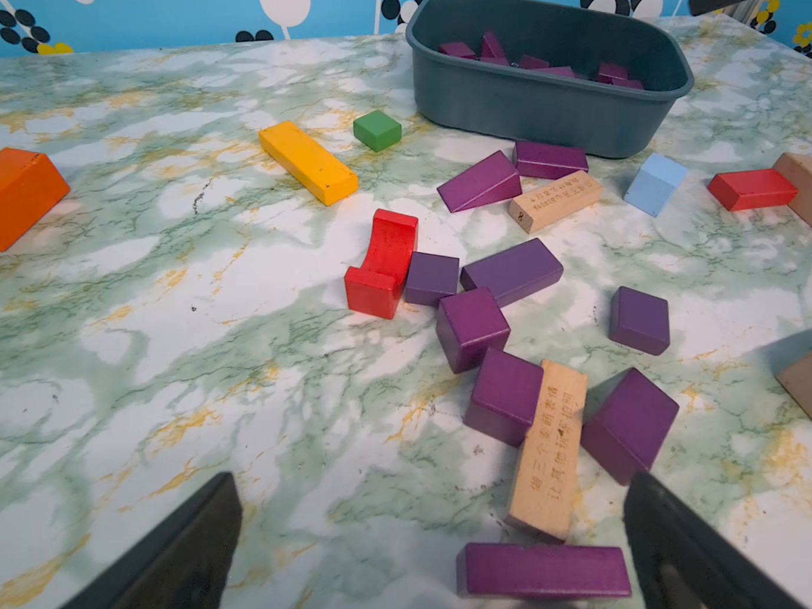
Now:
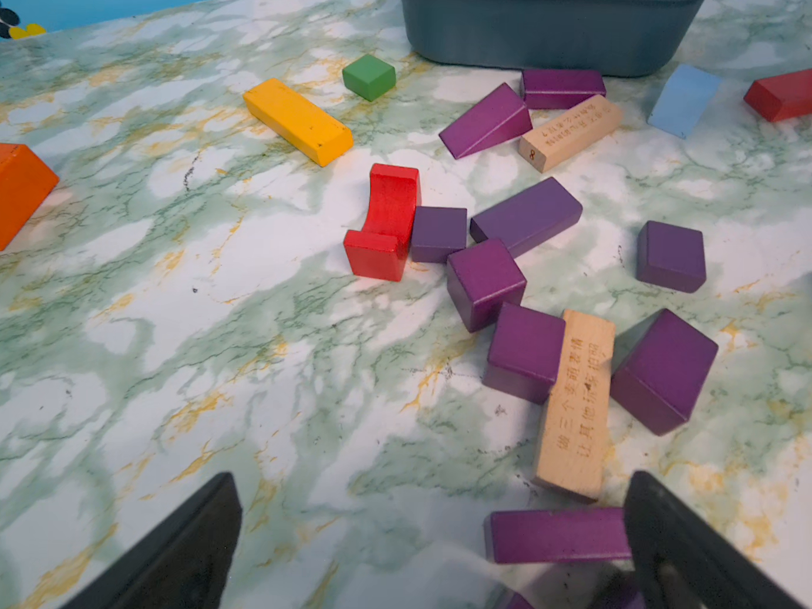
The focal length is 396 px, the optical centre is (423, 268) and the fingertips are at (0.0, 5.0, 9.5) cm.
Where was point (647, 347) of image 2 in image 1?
[616, 401]
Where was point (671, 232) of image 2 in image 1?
[641, 299]
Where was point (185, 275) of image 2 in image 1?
[185, 293]
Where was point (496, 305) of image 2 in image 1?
[481, 349]
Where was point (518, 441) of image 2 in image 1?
[493, 481]
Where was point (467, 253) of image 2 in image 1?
[458, 299]
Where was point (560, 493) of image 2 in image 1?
[530, 534]
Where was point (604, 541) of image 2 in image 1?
[570, 578]
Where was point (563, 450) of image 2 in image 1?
[536, 491]
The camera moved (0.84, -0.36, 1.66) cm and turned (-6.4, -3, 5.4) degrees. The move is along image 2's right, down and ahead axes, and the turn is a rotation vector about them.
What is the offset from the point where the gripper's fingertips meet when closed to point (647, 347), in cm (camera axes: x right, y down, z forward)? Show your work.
Same point in image 1: (616, 401)
Lens distortion: small, but non-square pixels can throw off triangulation
Depth by eye ≈ 18.2 cm
Right of the camera ≈ 10.3 cm
Down from the camera ≈ 3.4 cm
Offset = (right, down, depth) - fingertips = (10.3, 3.4, 18.2) - (0.0, 5.0, 9.5) = (10.3, -1.6, 8.7) cm
If I closed now, would that point be between the fingertips? no
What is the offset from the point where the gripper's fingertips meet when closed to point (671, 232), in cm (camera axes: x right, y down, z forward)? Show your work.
Same point in image 1: (641, 299)
Lens distortion: small
Corrected for the turn = (641, 299) rotated by (6.4, 3, -5.4) degrees = (669, 233)
Disparity in x = 669 - 671 = -2 px, too small to triangulate
Depth by eye ≈ 22.2 cm
Right of the camera ≈ 13.8 cm
Down from the camera ≈ -1.8 cm
Offset = (right, down, depth) - fingertips = (13.8, -1.8, 22.2) - (0.0, 5.0, 9.5) = (13.8, -6.8, 12.7) cm
If I closed now, would that point be between the fingertips? no
